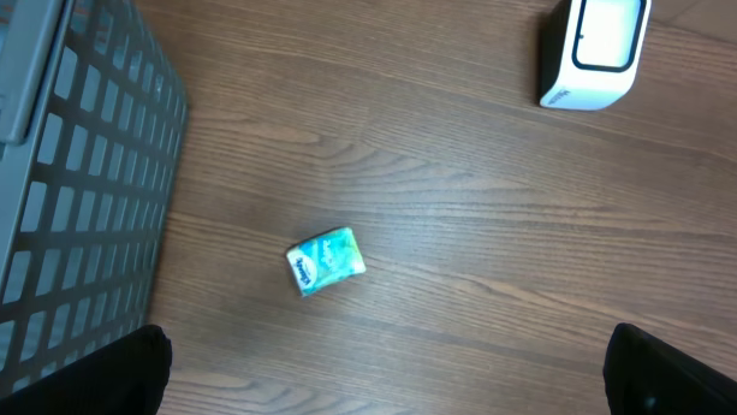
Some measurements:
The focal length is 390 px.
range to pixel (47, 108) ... 17.6 centimetres
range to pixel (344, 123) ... 45.8 centimetres
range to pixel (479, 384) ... 45.0 centimetres
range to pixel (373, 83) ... 46.4 centimetres
